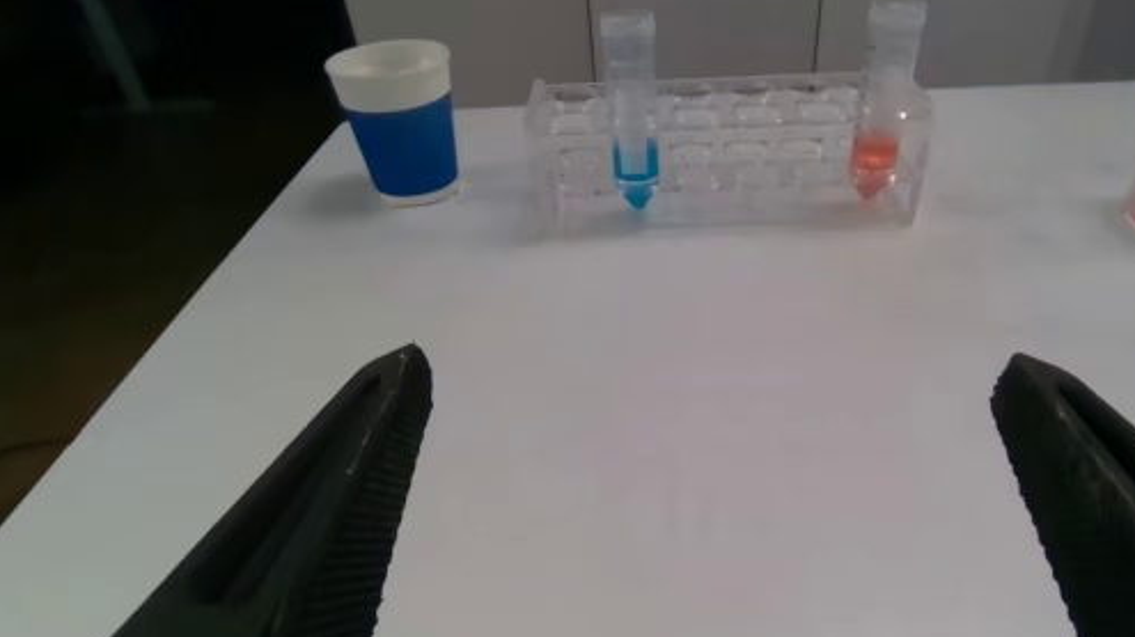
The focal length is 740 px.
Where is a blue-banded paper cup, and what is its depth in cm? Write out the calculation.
Pixel: (397, 136)
Opposite edges: (386, 43), (398, 205)
Size in pixels = sqrt((398 - 386)**2 + (205 - 43)**2) = 162 px
Actual size ~ 10.6 cm
Depth = focal length * actual size / size in pixels = 740 * 10.6 / 162 = 48.4 cm
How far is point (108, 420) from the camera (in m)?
0.352
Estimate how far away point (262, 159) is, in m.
2.495
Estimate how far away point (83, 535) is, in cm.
29.8
